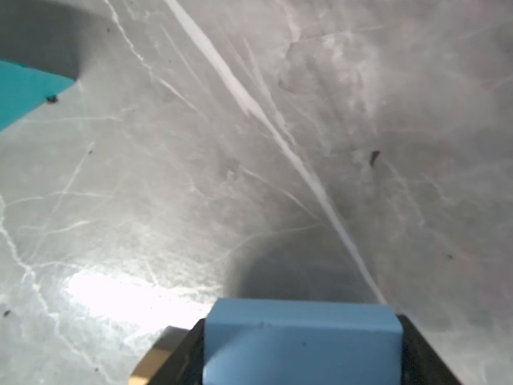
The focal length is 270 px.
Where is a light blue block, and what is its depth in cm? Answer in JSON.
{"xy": [301, 359], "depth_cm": 7.4}
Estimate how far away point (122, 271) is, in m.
0.107
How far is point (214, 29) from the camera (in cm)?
10.0
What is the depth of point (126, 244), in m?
0.106
